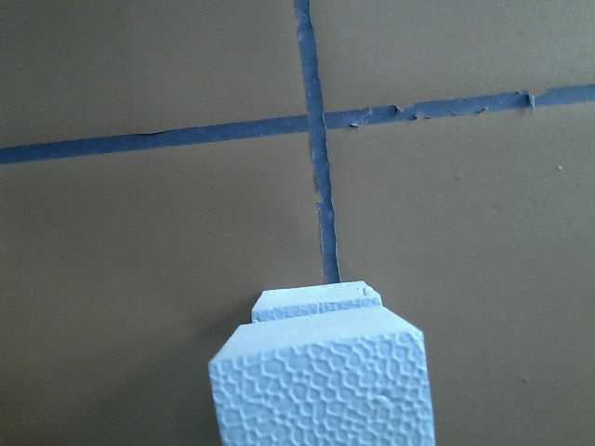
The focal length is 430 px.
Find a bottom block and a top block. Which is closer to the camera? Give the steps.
Bottom block: at (317, 302), depth ≈ 19.5 cm
Top block: at (324, 381), depth ≈ 13.7 cm
Depths: 13.7 < 19.5
Answer: top block
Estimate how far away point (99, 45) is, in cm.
25.4
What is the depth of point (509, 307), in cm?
25.6
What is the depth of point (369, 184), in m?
0.255
